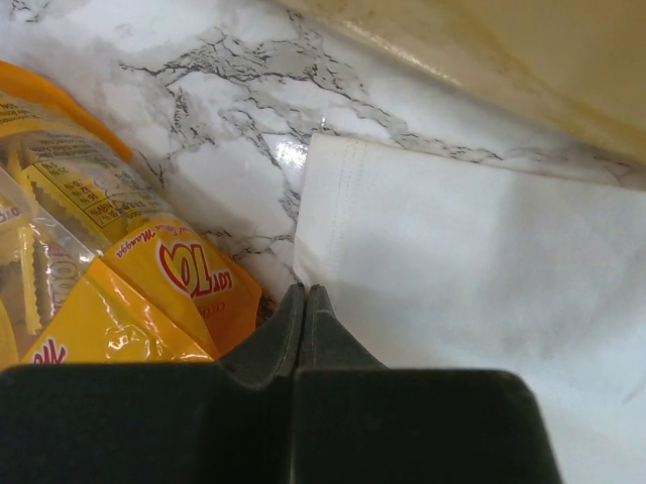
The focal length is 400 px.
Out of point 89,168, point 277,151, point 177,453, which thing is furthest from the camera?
point 277,151

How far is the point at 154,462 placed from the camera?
0.095 feet

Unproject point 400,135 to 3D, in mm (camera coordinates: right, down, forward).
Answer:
(28, -41, 147)

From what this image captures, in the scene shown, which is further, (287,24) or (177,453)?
(287,24)

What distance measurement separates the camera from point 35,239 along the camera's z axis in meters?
0.12

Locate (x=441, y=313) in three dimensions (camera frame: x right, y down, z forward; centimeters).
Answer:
(4.5, 2.6, 15.2)

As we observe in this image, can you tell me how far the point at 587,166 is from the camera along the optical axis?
134 millimetres

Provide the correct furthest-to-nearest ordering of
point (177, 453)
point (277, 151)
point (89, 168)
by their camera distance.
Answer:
point (277, 151) → point (89, 168) → point (177, 453)

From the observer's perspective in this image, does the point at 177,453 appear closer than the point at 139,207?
Yes

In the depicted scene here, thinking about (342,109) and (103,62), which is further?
(103,62)

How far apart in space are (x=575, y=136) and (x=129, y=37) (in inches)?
7.04

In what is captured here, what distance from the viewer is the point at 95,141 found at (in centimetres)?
15.2

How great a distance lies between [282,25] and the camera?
151 mm

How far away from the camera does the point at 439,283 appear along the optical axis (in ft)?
0.49

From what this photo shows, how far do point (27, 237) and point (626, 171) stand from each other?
0.19 m

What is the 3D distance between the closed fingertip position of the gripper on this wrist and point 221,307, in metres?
0.03

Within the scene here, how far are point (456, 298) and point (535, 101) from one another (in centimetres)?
7.4

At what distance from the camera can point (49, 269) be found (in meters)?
0.11

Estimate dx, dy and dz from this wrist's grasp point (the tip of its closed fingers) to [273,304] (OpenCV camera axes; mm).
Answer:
(-16, 5, 18)

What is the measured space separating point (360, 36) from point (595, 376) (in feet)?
0.49

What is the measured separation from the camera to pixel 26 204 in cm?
11.6

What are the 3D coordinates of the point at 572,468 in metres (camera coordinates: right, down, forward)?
(0.094, 0.084, 0.148)

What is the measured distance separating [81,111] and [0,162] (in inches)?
2.52

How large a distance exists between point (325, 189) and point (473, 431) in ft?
0.43

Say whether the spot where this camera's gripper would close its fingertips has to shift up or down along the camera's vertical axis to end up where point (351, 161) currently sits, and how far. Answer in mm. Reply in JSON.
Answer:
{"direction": "up", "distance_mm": 51}

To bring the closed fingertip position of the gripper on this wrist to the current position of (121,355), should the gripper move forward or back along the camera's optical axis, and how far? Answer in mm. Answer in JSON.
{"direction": "back", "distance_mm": 39}

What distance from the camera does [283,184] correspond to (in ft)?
0.52
